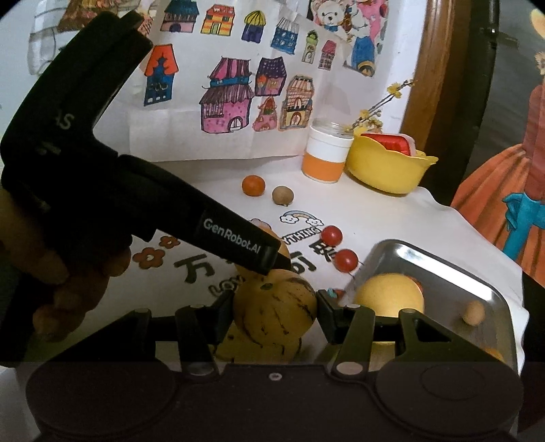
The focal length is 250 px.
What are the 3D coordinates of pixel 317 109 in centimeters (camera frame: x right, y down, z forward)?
(8.2, -23.6, 43.8)

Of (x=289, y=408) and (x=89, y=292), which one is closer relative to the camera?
(x=289, y=408)

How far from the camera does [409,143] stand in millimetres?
407

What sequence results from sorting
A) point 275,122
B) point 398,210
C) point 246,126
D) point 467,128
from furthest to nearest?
1. point 467,128
2. point 398,210
3. point 275,122
4. point 246,126

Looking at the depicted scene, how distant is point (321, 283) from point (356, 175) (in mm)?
325

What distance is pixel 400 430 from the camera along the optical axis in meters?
0.034

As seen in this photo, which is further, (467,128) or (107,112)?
(467,128)

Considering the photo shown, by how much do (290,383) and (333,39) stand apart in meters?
0.510

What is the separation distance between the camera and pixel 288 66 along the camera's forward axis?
1.094ft

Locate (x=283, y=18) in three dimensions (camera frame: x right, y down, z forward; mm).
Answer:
(13, -319, 276)

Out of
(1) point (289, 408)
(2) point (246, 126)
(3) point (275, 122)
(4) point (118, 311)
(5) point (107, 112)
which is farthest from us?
(3) point (275, 122)

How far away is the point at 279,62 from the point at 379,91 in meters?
0.351

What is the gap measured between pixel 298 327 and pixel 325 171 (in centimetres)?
37.4

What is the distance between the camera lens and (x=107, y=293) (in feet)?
0.563

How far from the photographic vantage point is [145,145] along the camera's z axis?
273mm

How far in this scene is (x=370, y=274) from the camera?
24.6cm

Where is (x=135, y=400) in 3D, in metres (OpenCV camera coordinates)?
(-0.030, 0.035, 0.040)

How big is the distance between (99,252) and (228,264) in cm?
14.6

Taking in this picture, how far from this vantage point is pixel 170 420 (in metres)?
0.037

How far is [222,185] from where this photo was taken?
36.8cm

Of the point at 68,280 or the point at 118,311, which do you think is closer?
the point at 68,280

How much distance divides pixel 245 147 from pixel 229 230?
304mm

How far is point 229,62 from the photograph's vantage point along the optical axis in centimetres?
27.7
